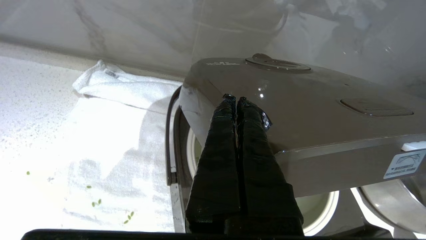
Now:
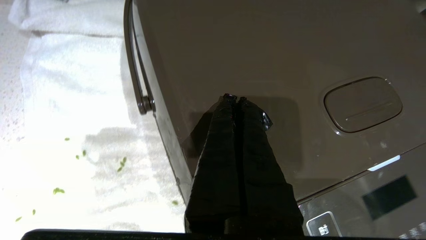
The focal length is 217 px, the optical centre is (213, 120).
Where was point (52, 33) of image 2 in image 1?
[99, 98]
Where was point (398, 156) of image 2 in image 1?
out of view
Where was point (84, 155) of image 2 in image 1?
[98, 203]
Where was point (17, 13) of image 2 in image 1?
[80, 82]
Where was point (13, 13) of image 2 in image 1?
[77, 82]
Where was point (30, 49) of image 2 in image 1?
[79, 107]
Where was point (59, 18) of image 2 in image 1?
[108, 89]
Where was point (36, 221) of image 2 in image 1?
out of view
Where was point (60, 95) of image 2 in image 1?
[92, 148]
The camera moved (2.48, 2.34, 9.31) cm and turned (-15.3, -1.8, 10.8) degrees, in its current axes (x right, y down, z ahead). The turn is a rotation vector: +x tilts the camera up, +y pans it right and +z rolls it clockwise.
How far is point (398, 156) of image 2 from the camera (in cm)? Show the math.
Same point in image 1: out of view, so can't triangulate
Depth by eye ~ 15.9 cm
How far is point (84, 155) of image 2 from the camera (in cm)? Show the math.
Same point in image 1: (98, 203)
Lens distortion: small
With the camera's turn undone = (98, 203) rotated by (15.3, 1.8, -10.8) degrees = (125, 158)
Shift in x = 125 - 84 = 41 px
Pixels from centre = 125 - 213 = -88 px
Depth = (focal length * move right - pixels from centre * move ahead) / shift = (217 * 2.48 - (-88) * 9.31) / 41 = (538.16 - (-819.28)) / 41 = 1357.44 / 41 = 33.1 cm
